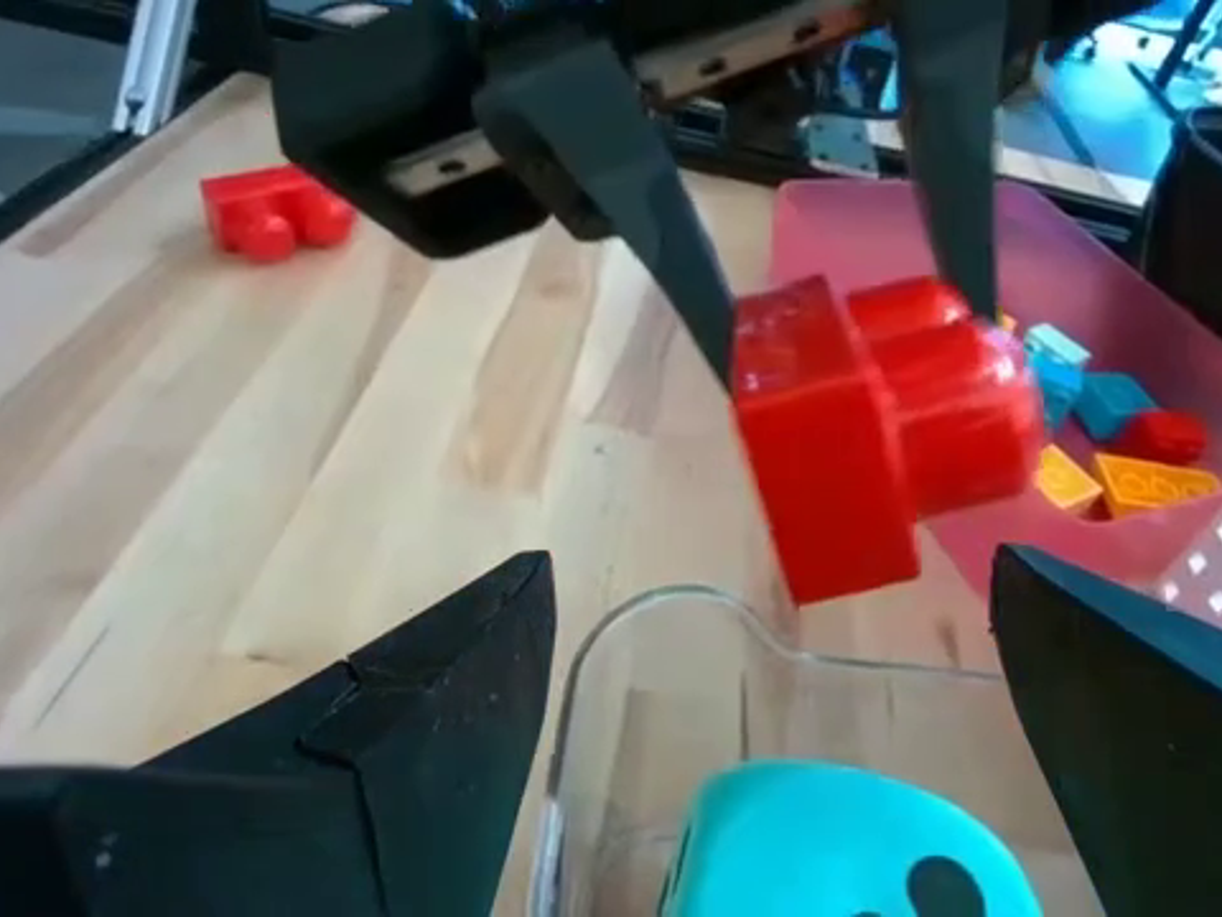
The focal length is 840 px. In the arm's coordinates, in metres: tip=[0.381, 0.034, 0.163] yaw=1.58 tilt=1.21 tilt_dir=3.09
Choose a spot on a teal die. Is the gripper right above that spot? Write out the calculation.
Teal die: at (815, 839)
Going straight down, the gripper lands at: (696, 881)
Gap right in the image ≈ 0.026 m
Gap up in the image ≈ 0.010 m
Image right, in the arm's axes = (cos(yaw), sin(yaw)) = (cos(1.58), sin(1.58)) = (-0.009, 1.000)
Image up, in the arm's axes = (-sin(yaw), cos(yaw)) = (-1.000, -0.009)
Move = gap right · image right + gap up · image up = 0.026 · (-0.009, 1.000) + 0.010 · (-1.000, -0.009) = (-0.010, 0.026) m
New position = tip + move = (0.381, 0.034) + (-0.010, 0.026) = (0.371, 0.060) m
Distance to move = √((-0.010)² + 0.026²) = 0.028 m
Lined up (within 0.02 m)? 0.028 ≥ 0.02, so no
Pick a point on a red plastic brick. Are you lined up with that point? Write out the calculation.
Red plastic brick: at (273, 212)
Going straight down, the gripper lands at: (696, 881)
Gap right in the image ≈ -0.212 m
Gap up in the image ≈ 0.316 m
Image right, in the arm's axes = (cos(yaw), sin(yaw)) = (cos(1.58), sin(1.58)) = (-0.009, 1.000)
Image up, in the arm's axes = (-sin(yaw), cos(yaw)) = (-1.000, -0.009)
Move = gap right · image right + gap up · image up = -0.212 · (-0.009, 1.000) + 0.316 · (-1.000, -0.009) = (-0.314, -0.215) m
New position = tip + move = (0.381, 0.034) + (-0.314, -0.215) = (0.067, -0.181) m
Distance to move = √((-0.314)² + (-0.215)²) = 0.381 m
Lined up (within 0.02 m)? 0.381 ≥ 0.02, so no
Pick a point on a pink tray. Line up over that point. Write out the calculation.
Pink tray: at (851, 240)
Going straight down, the gripper lands at: (696, 881)
Gap right in the image ≈ 0.090 m
Gap up in the image ≈ 0.380 m
Image right, in the arm's axes = (cos(yaw), sin(yaw)) = (cos(1.58), sin(1.58)) = (-0.009, 1.000)
Image up, in the arm's axes = (-sin(yaw), cos(yaw)) = (-1.000, -0.009)
Move = gap right · image right + gap up · image up = 0.090 · (-0.009, 1.000) + 0.380 · (-1.000, -0.009) = (-0.381, 0.087) m
New position = tip + move = (0.381, 0.034) + (-0.381, 0.087) = (0.000, 0.121) m
Distance to move = √((-0.381)² + 0.087²) = 0.391 m
Lined up already (within 0.02 m)? 0.391 ≥ 0.02, so no
